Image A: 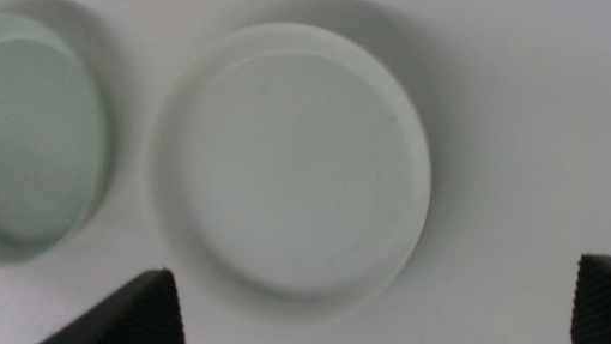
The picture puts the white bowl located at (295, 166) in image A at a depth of 33.8 centimetres.
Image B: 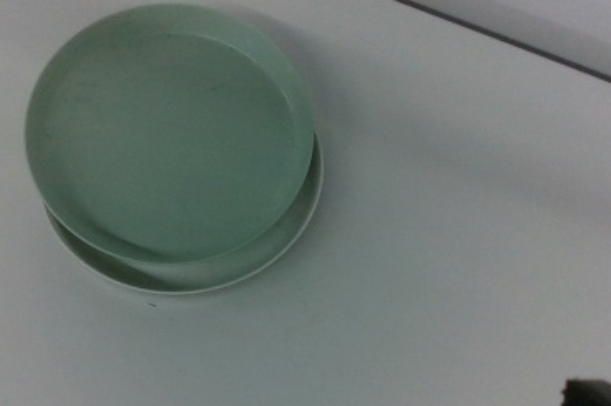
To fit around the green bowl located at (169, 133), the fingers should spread 18.6 centimetres.
